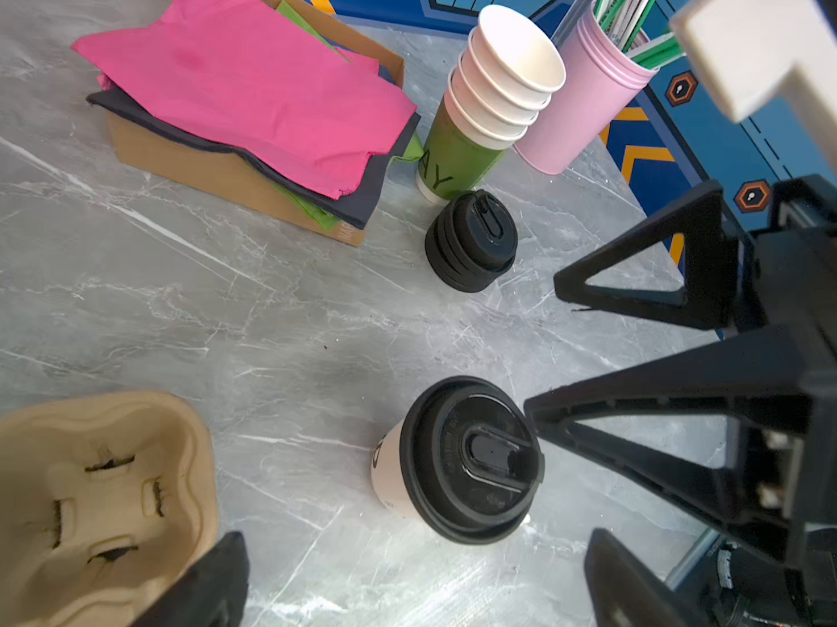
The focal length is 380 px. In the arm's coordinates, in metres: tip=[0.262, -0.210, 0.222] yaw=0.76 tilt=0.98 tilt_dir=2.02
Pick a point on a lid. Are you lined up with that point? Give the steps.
Lid: at (483, 223)
Spot straight below the gripper: (292, 539)
Gap right in the image ≈ 0.142 m
Gap up in the image ≈ 0.261 m
Image right, in the arm's axes = (cos(yaw), sin(yaw)) = (cos(0.76), sin(0.76)) = (0.725, 0.689)
Image up, in the arm's axes = (-sin(yaw), cos(yaw)) = (-0.689, 0.725)
Move = gap right · image right + gap up · image up = 0.142 · (0.725, 0.689) + 0.261 · (-0.689, 0.725) = (-0.077, 0.287) m
Goal = tip + move = (0.262, -0.210) + (-0.077, 0.287) = (0.185, 0.077) m
Length of the move = √((-0.077)² + 0.287²) = 0.297 m
Lined up (within 0.02 m)? 0.297 ≥ 0.02, so no
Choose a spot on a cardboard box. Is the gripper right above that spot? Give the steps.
Cardboard box: at (218, 174)
Spot straight below the gripper: (292, 539)
Gap right in the image ≈ -0.093 m
Gap up in the image ≈ 0.250 m
Image right, in the arm's axes = (cos(yaw), sin(yaw)) = (cos(0.76), sin(0.76)) = (0.725, 0.689)
Image up, in the arm's axes = (-sin(yaw), cos(yaw)) = (-0.689, 0.725)
Move = gap right · image right + gap up · image up = -0.093 · (0.725, 0.689) + 0.250 · (-0.689, 0.725) = (-0.240, 0.117) m
Goal = tip + move = (0.262, -0.210) + (-0.240, 0.117) = (0.022, -0.093) m
Length of the move = √((-0.240)² + 0.117²) = 0.267 m
Lined up (within 0.02 m)? 0.267 ≥ 0.02, so no
